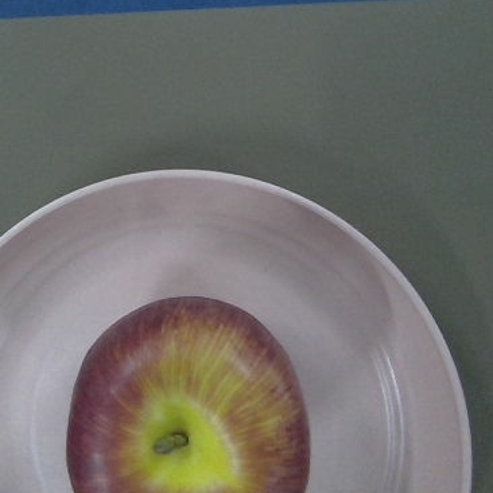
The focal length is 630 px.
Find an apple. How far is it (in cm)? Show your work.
Pixel: (189, 403)
Edges: (73, 397), (302, 397)
Size in the image = 302 - 73 = 229 px
Actual size ~ 6.8 cm
Distance = focal length * actual size / size in the image = 630 * 6.8 / 229 = 18.7 cm
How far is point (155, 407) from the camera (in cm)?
17.7
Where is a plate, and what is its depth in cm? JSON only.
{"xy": [128, 241], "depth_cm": 24.4}
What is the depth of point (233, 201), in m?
0.233
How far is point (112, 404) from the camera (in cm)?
18.0
